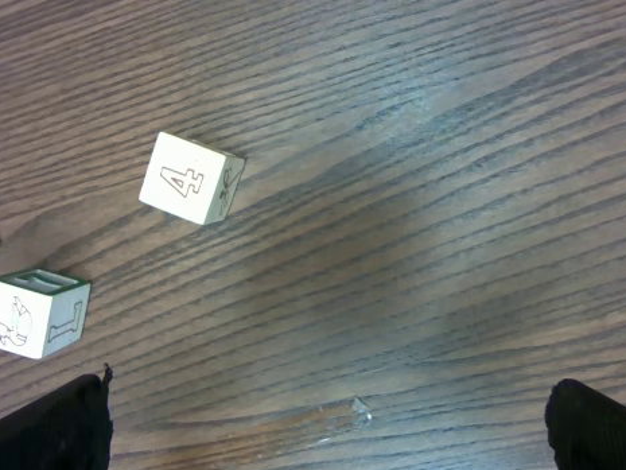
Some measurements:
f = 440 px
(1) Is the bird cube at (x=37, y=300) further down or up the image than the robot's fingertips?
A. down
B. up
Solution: B
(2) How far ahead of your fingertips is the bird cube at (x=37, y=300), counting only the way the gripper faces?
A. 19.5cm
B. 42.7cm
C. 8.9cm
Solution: C
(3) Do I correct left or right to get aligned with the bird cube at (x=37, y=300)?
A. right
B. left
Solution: B
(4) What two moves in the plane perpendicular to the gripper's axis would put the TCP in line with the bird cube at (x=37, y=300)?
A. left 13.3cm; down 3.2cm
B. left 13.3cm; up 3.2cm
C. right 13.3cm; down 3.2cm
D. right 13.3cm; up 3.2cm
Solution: A
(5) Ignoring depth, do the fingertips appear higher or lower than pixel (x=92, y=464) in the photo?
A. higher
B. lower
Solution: A
